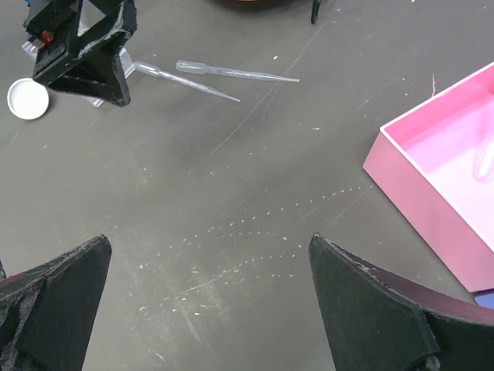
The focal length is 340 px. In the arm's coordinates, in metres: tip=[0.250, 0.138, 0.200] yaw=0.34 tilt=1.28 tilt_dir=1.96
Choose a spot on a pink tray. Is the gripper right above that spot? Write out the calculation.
Pink tray: at (451, 181)
Spot straight below the gripper: (238, 299)
Error right in the picture ≈ 0.211 m
Error up in the picture ≈ 0.107 m
Picture right, in the arm's axes = (cos(yaw), sin(yaw)) = (cos(0.34), sin(0.34)) = (0.943, 0.333)
Picture up, in the arm's axes = (-sin(yaw), cos(yaw)) = (-0.333, 0.943)
Move = error right · picture right + error up · picture up = 0.211 · (0.943, 0.333) + 0.107 · (-0.333, 0.943) = (0.163, 0.171) m
New position = tip + move = (0.250, 0.138) + (0.163, 0.171) = (0.413, 0.309) m
Distance to move = √(0.163² + 0.171²) = 0.236 m
Lined up (within 0.02 m)? 0.236 ≥ 0.02, so no
